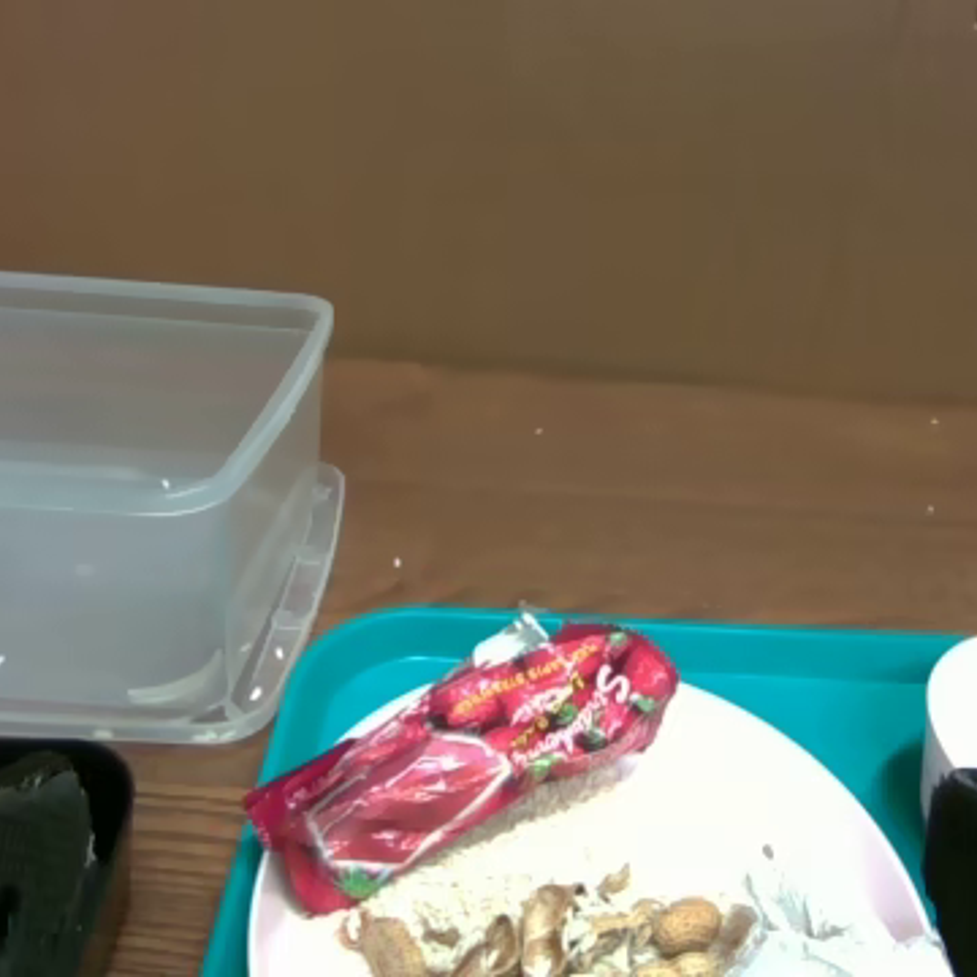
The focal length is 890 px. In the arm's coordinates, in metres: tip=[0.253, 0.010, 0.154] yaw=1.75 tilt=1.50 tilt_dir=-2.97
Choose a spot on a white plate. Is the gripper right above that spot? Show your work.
White plate: at (788, 810)
Going straight down, the gripper lands: below the image
Offset right in the image ≈ 0.104 m
Offset up in the image ≈ 0.129 m
Image right, in the arm's axes = (cos(yaw), sin(yaw)) = (cos(1.75), sin(1.75)) = (-0.178, 0.984)
Image up, in the arm's axes = (-sin(yaw), cos(yaw)) = (-0.984, -0.178)
Move = offset right * image right + offset up * image up = 0.104 * (-0.178, 0.984) + 0.129 * (-0.984, -0.178) = (-0.145, 0.079) m
Target = tip + move = (0.253, 0.010) + (-0.145, 0.079) = (0.108, 0.089) m
Length of the move = sqrt((-0.145)^2 + 0.079^2) = 0.165 m
Lined up (within 0.02 m)? 0.165 >= 0.02, so no
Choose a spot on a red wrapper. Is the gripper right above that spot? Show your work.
Red wrapper: at (535, 717)
Going straight down, the gripper lands: below the image
Offset right in the image ≈ 0.019 m
Offset up in the image ≈ 0.141 m
Image right, in the arm's axes = (cos(yaw), sin(yaw)) = (cos(1.75), sin(1.75)) = (-0.178, 0.984)
Image up, in the arm's axes = (-sin(yaw), cos(yaw)) = (-0.984, -0.178)
Move = offset right * image right + offset up * image up = 0.019 * (-0.178, 0.984) + 0.141 * (-0.984, -0.178) = (-0.142, -0.006) m
Target = tip + move = (0.253, 0.010) + (-0.142, -0.006) = (0.111, 0.004) m
Length of the move = sqrt((-0.142)^2 + (-0.006)^2) = 0.142 m
Lined up (within 0.02 m)? 0.142 >= 0.02, so no
